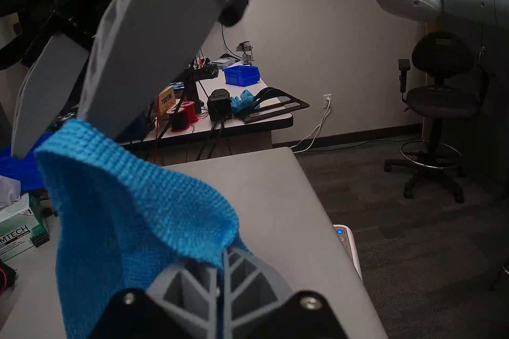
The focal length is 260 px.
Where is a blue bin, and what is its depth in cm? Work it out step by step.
Location: (241, 74)
Edge pixels: (225, 78), (259, 73)
Size in pixels = sqrt((259 - 225)^2 + (78 - 73)^2) = 34 px
True size ≈ 17.8 cm
Depth = focal length * true size / size in pixels = 260 * 17.8 / 34 = 136.1 cm
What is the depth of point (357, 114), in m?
2.359
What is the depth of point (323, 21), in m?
1.926
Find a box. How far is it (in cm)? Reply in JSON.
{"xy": [15, 229], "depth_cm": 42.1}
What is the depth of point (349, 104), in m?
2.302
